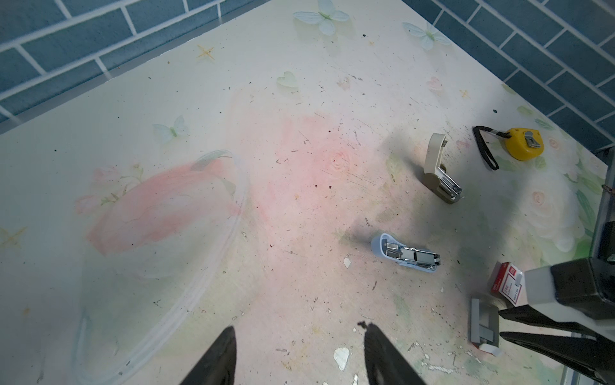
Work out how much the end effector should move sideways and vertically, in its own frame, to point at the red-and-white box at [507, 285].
right 29.2 cm, then down 13.3 cm
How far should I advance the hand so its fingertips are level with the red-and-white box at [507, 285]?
16.0 cm
